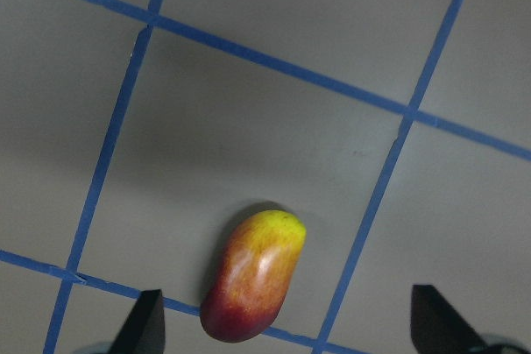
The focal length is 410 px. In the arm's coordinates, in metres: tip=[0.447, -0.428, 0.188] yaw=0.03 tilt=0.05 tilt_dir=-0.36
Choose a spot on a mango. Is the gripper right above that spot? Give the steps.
Mango: at (242, 304)
Going straight down, the gripper lands at: (257, 186)
Offset right in the picture ≈ -0.016 m
Offset up in the picture ≈ -0.081 m
Picture right, in the arm's axes = (cos(yaw), sin(yaw)) = (cos(0.03), sin(0.03)) = (1.000, 0.030)
Picture up, in the arm's axes = (-sin(yaw), cos(yaw)) = (-0.030, 1.000)
Move = offset right × picture right + offset up × picture up = -0.016 × (1.000, 0.030) + (-0.081) × (-0.030, 1.000) = (-0.014, -0.081) m
Target = tip + move = (0.447, -0.428) + (-0.014, -0.081) = (0.433, -0.509) m
Distance to move = √((-0.014)² + (-0.081)²) = 0.082 m
Lined up (within 0.02 m)? 0.082 ≥ 0.02, so no
